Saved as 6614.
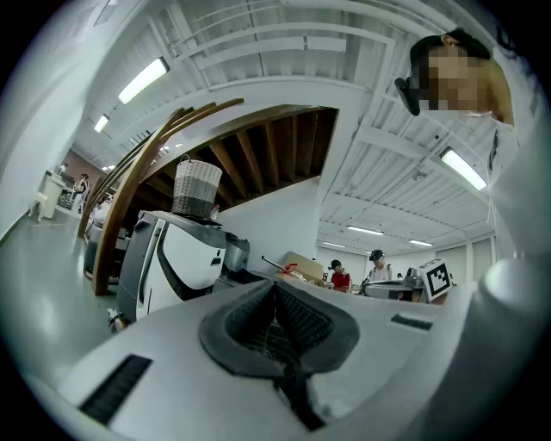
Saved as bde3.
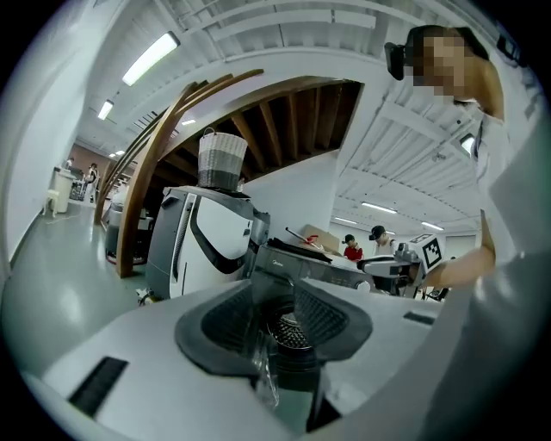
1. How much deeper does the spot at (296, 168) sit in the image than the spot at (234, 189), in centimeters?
The spot at (296, 168) is 106 centimetres farther back.
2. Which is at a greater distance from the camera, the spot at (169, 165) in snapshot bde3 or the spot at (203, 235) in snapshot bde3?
Probably the spot at (169, 165) in snapshot bde3.
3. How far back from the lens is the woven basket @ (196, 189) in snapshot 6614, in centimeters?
It's about 88 centimetres away.
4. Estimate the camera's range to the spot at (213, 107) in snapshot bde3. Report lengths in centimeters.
96 centimetres from the camera.
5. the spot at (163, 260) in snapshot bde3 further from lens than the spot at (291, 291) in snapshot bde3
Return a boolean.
True
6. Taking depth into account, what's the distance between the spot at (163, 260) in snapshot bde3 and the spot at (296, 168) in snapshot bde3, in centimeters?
Straight line: 211 centimetres.
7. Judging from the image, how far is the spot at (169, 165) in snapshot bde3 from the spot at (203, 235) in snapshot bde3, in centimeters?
About 124 centimetres.
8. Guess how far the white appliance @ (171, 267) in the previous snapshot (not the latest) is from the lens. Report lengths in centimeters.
That's 62 centimetres.
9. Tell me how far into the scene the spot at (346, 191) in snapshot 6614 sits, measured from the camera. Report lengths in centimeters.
Looks like 264 centimetres.
